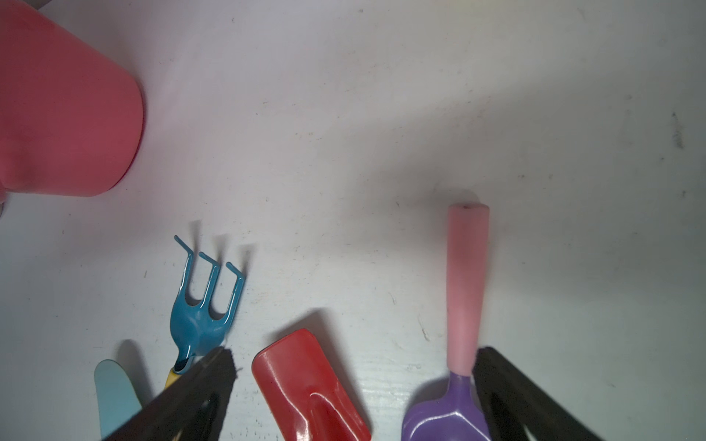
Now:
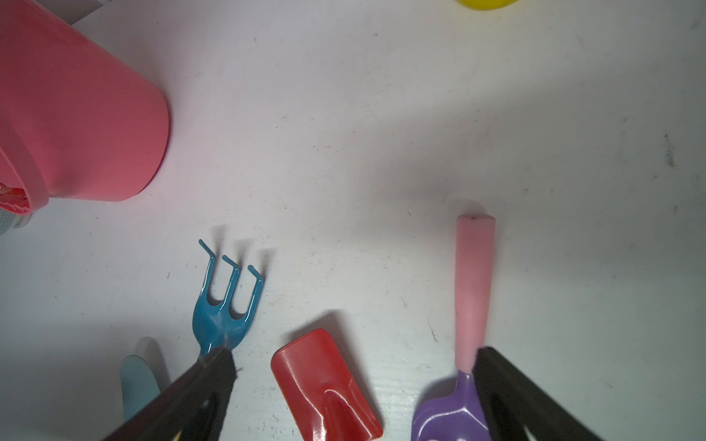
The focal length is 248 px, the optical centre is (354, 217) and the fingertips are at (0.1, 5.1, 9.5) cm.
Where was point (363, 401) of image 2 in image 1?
[350, 405]
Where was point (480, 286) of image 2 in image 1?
[474, 280]
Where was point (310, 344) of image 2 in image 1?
[294, 345]
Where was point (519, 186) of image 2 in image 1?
[514, 173]
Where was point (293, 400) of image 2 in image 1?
[275, 404]
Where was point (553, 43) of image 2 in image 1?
[554, 17]
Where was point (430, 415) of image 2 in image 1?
[421, 419]
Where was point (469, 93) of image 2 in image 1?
[461, 74]
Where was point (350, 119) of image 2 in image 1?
[334, 104]
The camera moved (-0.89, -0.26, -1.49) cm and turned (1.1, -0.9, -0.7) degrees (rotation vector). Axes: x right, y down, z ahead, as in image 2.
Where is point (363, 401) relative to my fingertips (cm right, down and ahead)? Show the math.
Match in image 1: (350, 405)
Lens distortion: small
With the camera's turn undone = (350, 405) rotated by (-1.1, 0.9, 0.7) degrees = (352, 413)
Disparity in y = 413 − 401 = 12 px
Pixels from centre = 413 − 217 = 196 px
Depth = (focal length × move down − pixels from centre × move ahead) ÷ disparity = (248 × (-0.26) − 196 × (-1.49)) ÷ 12 = (-64.48 − (-292.04)) ÷ 12 = 227.56 ÷ 12 = 19.0 cm
Right of the camera ≈ 0.7 cm
Down from the camera ≈ 13.2 cm
From the fingertips = (right, down, depth) − fingertips = (0.7, 13.2, 19.0) − (0.1, 5.1, 9.5) = (0.6, 8.1, 9.5) cm
Between the fingers? no
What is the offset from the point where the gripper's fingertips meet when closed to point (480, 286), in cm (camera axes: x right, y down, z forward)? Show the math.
Match in image 1: (474, 280)
Lens distortion: small
With the camera's turn undone = (474, 280) rotated by (-1.1, 0.9, 0.7) degrees = (479, 287)
Disparity in x = 479 − 480 = -1 px, too small to triangulate
Estimated depth ≈ 16.9 cm
Right of the camera ≈ 8.7 cm
Down from the camera ≈ 4.3 cm
From the fingertips = (right, down, depth) − fingertips = (8.7, 4.3, 16.9) − (0.1, 5.1, 9.5) = (8.6, -0.8, 7.4) cm
Between the fingers? no
